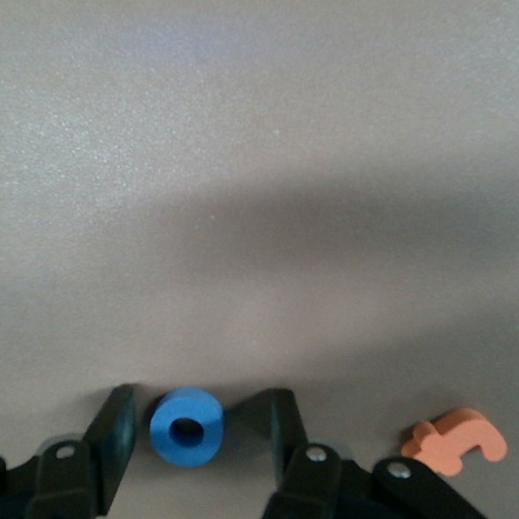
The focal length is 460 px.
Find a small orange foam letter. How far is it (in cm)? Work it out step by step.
Pixel: (438, 444)
Opposite edges: (443, 417), (461, 469)
Apparent span = √((461 - 443)² + (469 - 417)²) = 55 px
Real span ≈ 1.7 cm
Distance = focal length · real span / apparent span = 460 · 1.7 / 55 = 14.2 cm
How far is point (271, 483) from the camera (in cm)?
15.9
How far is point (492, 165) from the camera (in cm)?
14.0
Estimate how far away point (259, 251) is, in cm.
14.7
